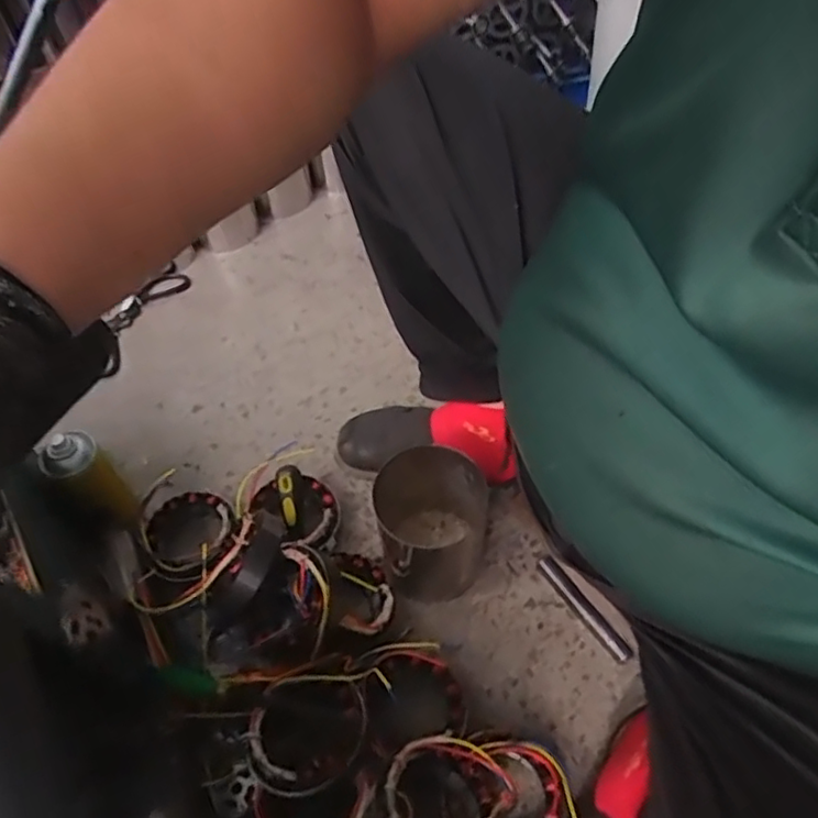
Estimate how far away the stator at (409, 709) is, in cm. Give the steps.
Edges: (390, 649), (390, 756)
True size: about 11.3 cm
Apparent size = 756 - 649 = 107 px
Focal length: about 680 px
Depth = focal length * true size / apparent size = 680 * 11.3 / 107 = 71.8 cm
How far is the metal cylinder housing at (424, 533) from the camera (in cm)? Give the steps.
Edges: (430, 445), (430, 602)
True size: about 18.2 cm
Apparent size = 602 - 445 = 157 px
Depth = focal length * true size / apparent size = 680 * 18.2 / 157 = 78.8 cm
